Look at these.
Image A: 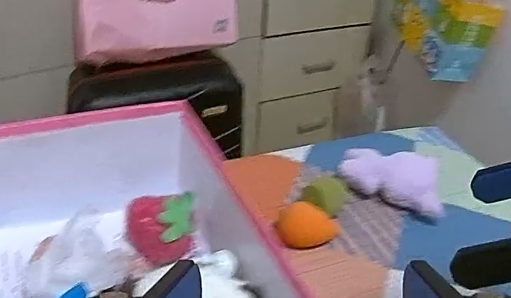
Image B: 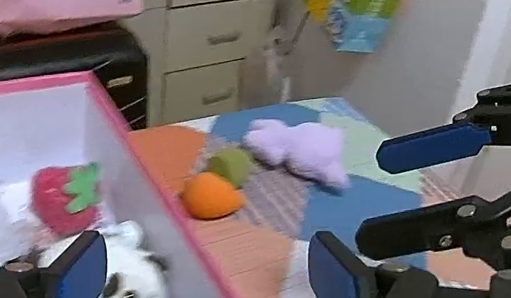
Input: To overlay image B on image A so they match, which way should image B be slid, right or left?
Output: Right
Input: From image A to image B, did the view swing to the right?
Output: Yes
